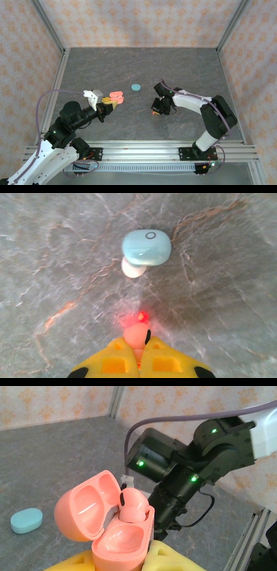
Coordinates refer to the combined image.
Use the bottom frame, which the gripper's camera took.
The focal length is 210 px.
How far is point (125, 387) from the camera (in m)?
0.926
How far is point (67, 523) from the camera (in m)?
0.073
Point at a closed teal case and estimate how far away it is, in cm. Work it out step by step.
Position in the image: (26, 520)
Endpoints: (23, 510), (30, 531)
Size in pixels = √((30 − 23)² + (531 − 510)²) = 22 px
Physical size ≈ 4.3 cm
Depth = focal length × physical size ÷ size in pixels = 210 × 4.3 ÷ 22 = 41.0 cm
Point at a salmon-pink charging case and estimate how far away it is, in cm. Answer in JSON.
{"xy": [117, 556], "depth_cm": 7.3}
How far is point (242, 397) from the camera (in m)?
0.654
